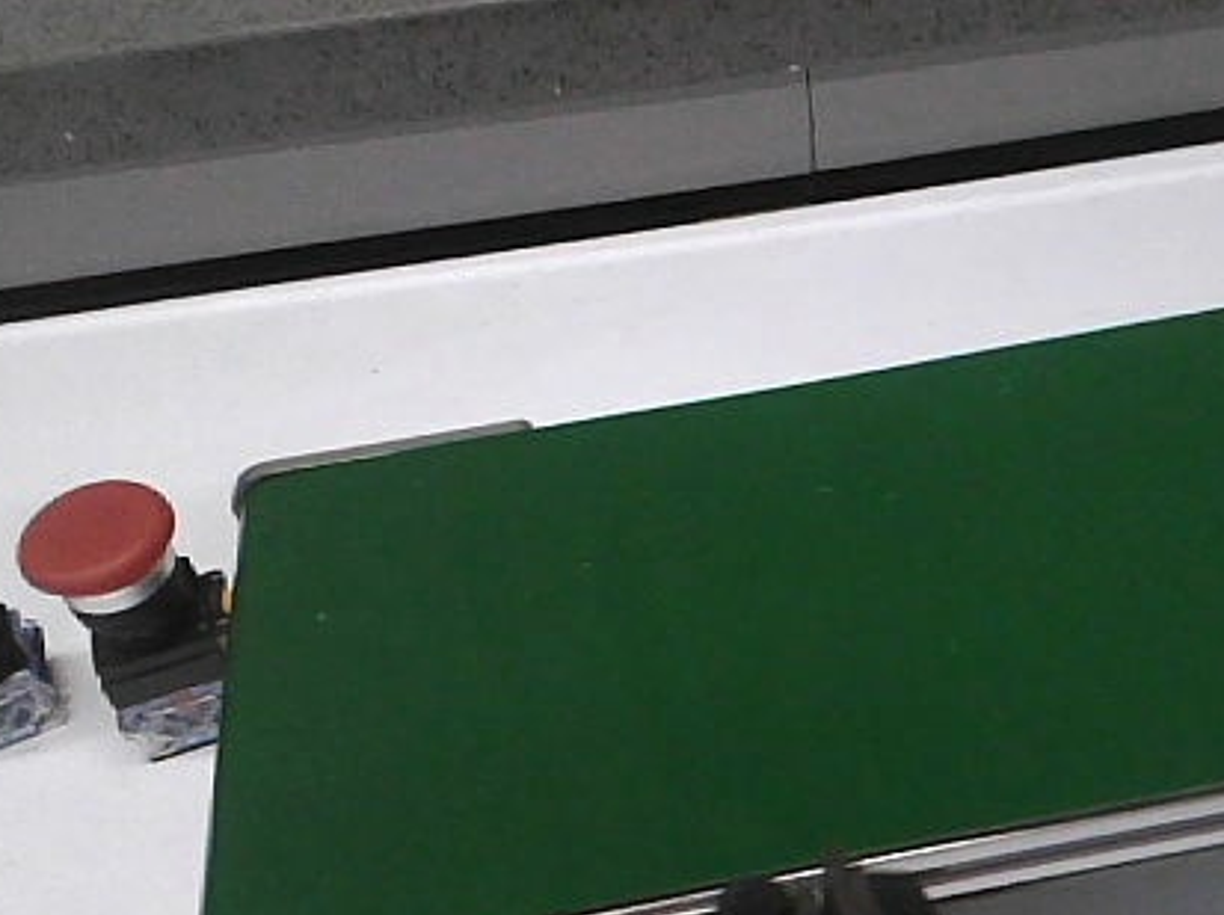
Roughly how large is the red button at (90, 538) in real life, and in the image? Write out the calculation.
Physical size ~ 3.8 cm
Endpoints: (22, 538), (170, 538)
Size in pixels = 170 - 22 = 148 px
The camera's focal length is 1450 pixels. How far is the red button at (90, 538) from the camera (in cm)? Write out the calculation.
Distance from the camera = focal length * physical size / size in pixels = 1450 * 3.8 / 148 = 37.2 cm
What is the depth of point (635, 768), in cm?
31.9
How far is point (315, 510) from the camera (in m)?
0.378
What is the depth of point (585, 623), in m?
0.347
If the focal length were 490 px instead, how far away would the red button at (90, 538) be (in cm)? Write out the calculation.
Distance from the camera = focal length * physical size / size in pixels = 490 * 3.8 / 148 = 12.6 cm
